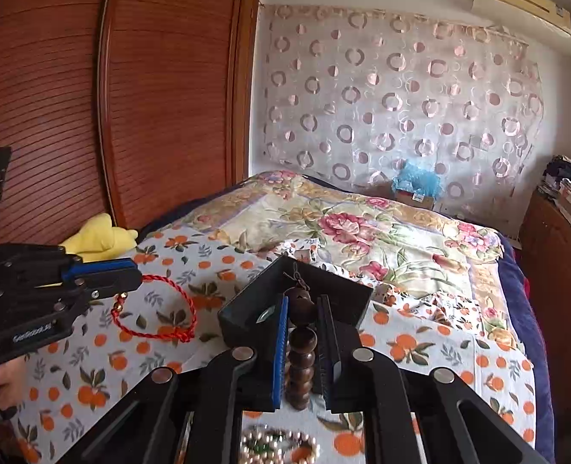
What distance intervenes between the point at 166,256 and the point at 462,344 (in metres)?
0.480

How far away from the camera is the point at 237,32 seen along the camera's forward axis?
103.2cm

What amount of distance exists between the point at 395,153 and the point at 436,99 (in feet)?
1.813

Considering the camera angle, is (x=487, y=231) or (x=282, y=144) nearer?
(x=487, y=231)

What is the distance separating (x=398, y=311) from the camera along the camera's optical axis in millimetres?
328

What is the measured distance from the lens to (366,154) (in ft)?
6.362

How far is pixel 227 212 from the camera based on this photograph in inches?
42.22

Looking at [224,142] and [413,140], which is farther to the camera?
[413,140]

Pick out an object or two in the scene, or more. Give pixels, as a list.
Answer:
- red cord bracelet (156,308)

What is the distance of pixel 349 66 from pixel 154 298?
2.023 metres

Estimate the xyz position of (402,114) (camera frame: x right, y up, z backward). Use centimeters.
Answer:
(85.9, 88.6, -168.0)

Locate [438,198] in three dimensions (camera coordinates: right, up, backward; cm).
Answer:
(115.3, 25.9, -174.5)

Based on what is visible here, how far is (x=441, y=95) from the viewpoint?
4.822 ft

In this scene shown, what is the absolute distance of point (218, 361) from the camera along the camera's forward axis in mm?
72

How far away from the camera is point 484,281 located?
0.805m

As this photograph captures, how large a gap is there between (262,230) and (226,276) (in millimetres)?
671

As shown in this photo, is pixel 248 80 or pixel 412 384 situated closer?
pixel 412 384

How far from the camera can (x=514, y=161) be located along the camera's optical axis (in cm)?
133.5
